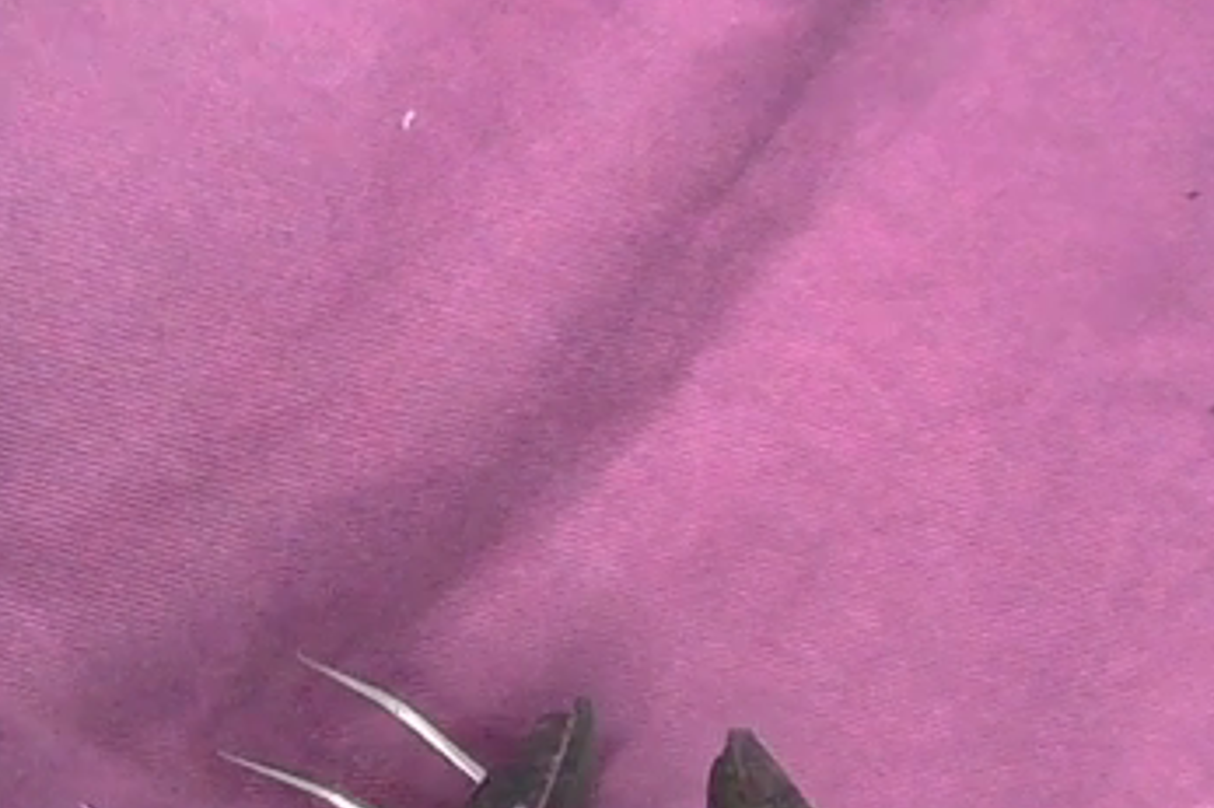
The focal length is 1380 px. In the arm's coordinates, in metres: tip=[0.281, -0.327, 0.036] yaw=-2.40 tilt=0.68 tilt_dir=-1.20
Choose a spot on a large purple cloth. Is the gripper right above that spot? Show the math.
Large purple cloth: pixel (1082, 285)
Where the gripper would land: (606, 702)
Error right in the picture ~ 0.060 m
Error up in the picture ~ 0.049 m
Picture right, in the arm's axes = (cos(yaw), sin(yaw)) = (cos(-2.40), sin(-2.40)) = (-0.737, -0.675)
Picture up, in the arm's axes = (-sin(yaw), cos(yaw)) = (0.675, -0.737)
Move = error right * picture right + error up * picture up = 0.060 * (-0.737, -0.675) + 0.049 * (0.675, -0.737) = (-0.011, -0.077) m
Goal = tip + move = (0.281, -0.327) + (-0.011, -0.077) = (0.270, -0.404) m
Distance to move = sqrt((-0.011)**2 + (-0.077)**2) = 0.078 m
Lined up (within 0.02 m)? 0.078 >= 0.02, so no
